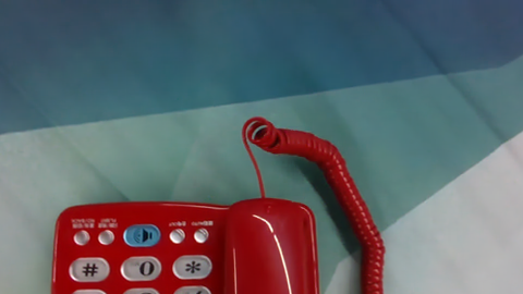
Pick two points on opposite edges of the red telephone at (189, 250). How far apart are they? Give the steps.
True span ≈ 19.7 cm
Endpoints: (53, 277), (369, 216)
Span in pixels = √((369 - 53)² + (277 - 216)²) = 322 px
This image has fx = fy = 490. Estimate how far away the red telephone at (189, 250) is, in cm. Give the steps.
Distance = focal length × true span / span in pixels = 490 × 19.7 / 322 = 30.0 cm
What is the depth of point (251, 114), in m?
0.320
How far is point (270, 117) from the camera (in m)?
0.321
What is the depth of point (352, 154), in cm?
32.7
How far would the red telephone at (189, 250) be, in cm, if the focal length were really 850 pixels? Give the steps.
Distance = focal length × true span / span in pixels = 850 × 19.7 / 322 = 52.0 cm
